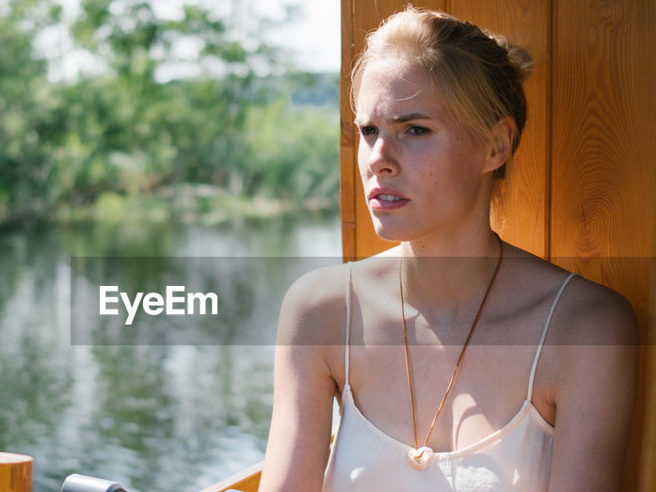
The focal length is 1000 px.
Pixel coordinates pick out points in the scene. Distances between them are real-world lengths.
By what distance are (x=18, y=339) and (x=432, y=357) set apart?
10.3 m

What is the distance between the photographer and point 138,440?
746cm

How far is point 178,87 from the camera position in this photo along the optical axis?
28.4 metres

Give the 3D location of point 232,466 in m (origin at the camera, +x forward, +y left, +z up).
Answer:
(7.01, 0.67, -1.56)

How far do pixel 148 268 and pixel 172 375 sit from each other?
746 cm

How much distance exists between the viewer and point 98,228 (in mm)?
24618

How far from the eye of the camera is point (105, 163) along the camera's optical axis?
2714cm

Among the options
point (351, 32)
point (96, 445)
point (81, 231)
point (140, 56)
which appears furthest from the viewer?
point (140, 56)

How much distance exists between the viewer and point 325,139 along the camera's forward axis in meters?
31.5

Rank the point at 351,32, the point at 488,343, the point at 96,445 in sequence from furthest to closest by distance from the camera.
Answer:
the point at 96,445 → the point at 351,32 → the point at 488,343

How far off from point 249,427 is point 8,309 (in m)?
6.02

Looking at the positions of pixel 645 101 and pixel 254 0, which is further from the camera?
pixel 254 0

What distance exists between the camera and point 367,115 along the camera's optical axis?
148 cm

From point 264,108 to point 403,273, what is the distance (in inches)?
1133

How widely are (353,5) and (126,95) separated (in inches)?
1044

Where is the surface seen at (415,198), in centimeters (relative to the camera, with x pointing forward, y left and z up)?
(146, -12, 7)

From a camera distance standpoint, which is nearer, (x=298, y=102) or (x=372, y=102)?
(x=372, y=102)

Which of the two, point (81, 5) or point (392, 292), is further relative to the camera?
point (81, 5)

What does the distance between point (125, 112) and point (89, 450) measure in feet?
70.1

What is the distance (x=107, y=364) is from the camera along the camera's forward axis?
10.5 m

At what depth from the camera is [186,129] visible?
28.6 meters

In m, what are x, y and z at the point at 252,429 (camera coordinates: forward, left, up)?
(8.06, 0.61, -1.49)

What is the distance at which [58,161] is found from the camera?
2522 centimetres
